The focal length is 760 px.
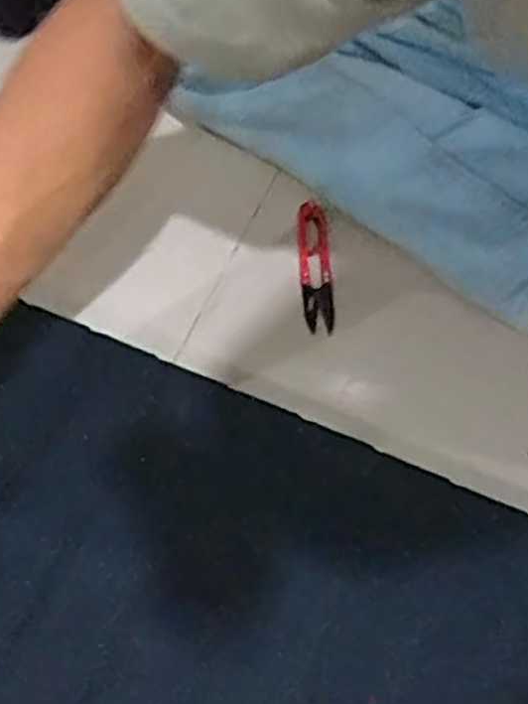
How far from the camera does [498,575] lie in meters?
0.448

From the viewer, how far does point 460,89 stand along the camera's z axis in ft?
1.773

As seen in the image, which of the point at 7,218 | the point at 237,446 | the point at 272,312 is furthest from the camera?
the point at 272,312

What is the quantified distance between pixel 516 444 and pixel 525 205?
0.157 m

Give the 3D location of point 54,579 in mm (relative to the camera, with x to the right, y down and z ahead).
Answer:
(-124, 134, 428)

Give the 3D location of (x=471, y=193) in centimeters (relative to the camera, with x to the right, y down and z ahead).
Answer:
(13.5, -10.1, 54.5)

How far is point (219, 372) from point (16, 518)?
161mm

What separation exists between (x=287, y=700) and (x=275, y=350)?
0.736 ft

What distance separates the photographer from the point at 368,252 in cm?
56.7

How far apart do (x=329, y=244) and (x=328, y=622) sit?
0.266 m

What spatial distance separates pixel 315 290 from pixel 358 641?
240 millimetres

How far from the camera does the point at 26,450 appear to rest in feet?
1.499

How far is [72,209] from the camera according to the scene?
413mm

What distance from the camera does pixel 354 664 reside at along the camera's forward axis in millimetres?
425

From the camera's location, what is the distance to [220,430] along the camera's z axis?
483 mm

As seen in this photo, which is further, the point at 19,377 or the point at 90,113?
the point at 19,377

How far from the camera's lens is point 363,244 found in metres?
0.570

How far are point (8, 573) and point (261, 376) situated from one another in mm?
203

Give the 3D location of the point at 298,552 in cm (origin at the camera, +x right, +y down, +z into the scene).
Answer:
(2.1, 12.2, 45.6)

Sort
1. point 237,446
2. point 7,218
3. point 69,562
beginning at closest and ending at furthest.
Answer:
point 7,218 → point 69,562 → point 237,446

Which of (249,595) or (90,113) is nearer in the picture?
(90,113)

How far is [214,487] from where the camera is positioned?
46.9 cm

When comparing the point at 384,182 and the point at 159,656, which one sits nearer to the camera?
the point at 159,656
